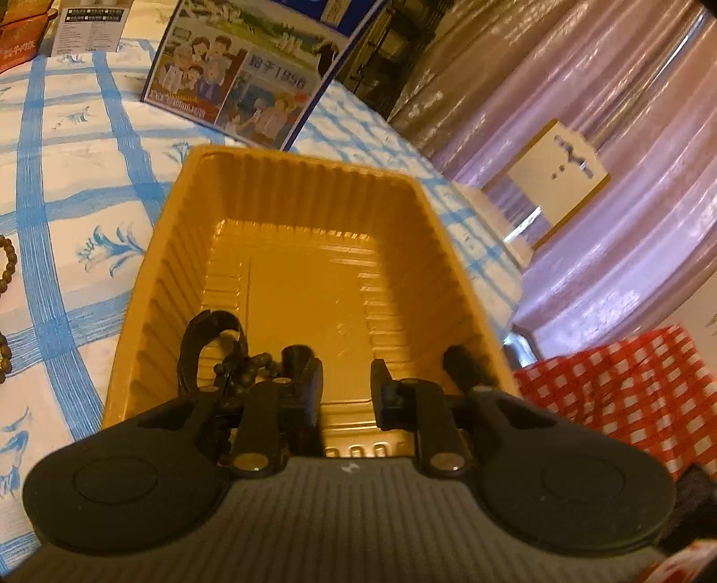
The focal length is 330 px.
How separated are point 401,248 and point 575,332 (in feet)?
5.07

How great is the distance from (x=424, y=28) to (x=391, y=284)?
1.74m

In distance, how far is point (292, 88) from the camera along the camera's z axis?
0.35 m

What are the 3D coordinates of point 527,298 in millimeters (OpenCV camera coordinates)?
(881, 73, 1484)

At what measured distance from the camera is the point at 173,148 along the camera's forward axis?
12.18 inches

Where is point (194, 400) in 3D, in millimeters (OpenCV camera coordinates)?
(-43, 32, 82)

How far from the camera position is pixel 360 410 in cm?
21.5

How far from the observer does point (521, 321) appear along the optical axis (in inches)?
60.69

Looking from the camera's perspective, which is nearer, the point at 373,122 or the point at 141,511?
the point at 141,511

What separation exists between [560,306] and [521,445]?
167.2 centimetres

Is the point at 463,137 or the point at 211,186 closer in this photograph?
the point at 211,186

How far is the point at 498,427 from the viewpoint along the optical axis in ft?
0.22

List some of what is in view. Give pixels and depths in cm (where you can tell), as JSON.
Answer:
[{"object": "yellow tray", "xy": [179, 251], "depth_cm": 19.3}, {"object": "bead bracelet", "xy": [244, 365]}]

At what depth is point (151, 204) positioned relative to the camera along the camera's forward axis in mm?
249

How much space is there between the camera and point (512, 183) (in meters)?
1.37

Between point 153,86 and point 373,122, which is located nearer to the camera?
point 153,86

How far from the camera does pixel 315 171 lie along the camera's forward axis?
0.28 metres

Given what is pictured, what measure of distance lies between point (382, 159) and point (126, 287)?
0.56 meters
